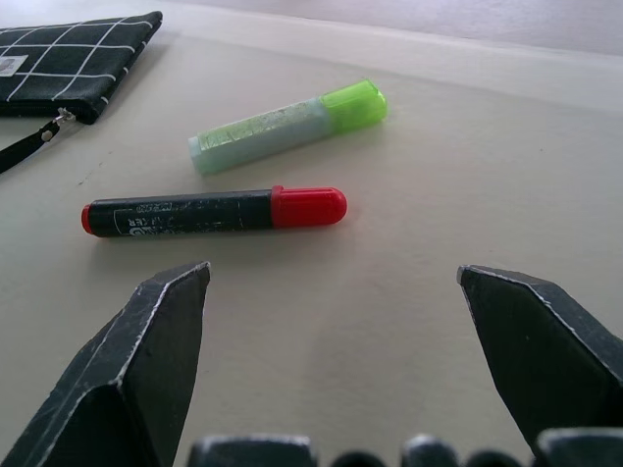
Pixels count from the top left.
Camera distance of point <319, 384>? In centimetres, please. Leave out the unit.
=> 12.9
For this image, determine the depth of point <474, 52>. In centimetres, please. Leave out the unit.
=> 23.0
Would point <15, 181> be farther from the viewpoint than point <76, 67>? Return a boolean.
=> False
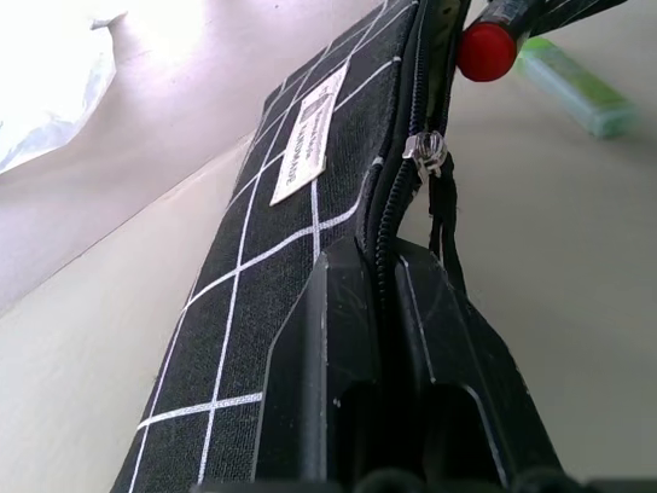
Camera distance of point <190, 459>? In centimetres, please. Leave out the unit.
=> 11.8
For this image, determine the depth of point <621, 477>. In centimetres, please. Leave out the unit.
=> 12.8
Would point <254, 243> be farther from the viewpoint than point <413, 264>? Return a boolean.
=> True
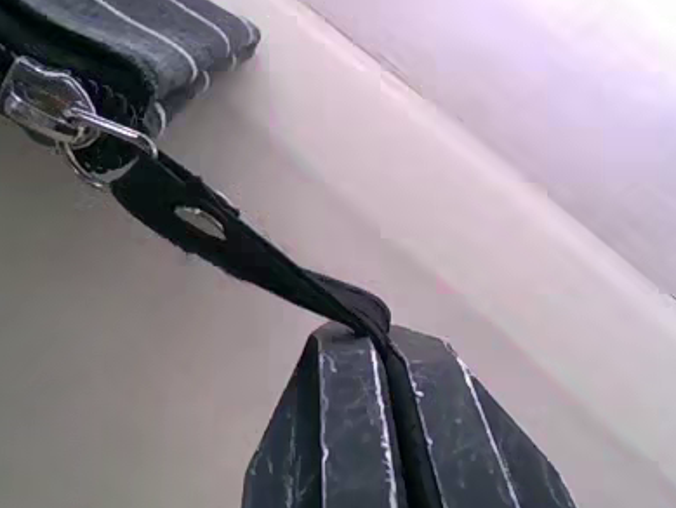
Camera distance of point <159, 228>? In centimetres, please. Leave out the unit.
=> 9.4
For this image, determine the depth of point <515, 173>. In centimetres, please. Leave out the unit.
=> 19.9
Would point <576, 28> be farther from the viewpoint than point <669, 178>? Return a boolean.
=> True
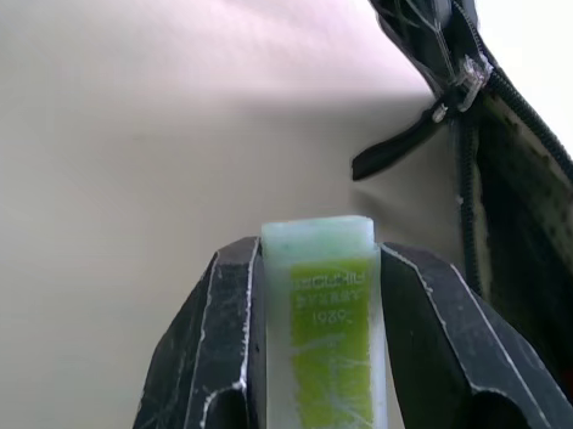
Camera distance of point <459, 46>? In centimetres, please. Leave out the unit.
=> 13.9
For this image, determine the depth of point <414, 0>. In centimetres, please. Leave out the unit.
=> 14.3
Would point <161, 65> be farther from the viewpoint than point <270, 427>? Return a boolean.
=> True
